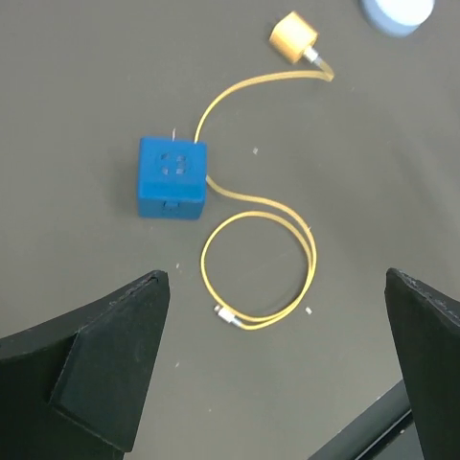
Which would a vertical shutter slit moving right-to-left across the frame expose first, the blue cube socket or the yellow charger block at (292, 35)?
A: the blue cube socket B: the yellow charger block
B

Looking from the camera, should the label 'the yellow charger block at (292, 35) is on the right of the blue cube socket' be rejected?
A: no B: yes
A

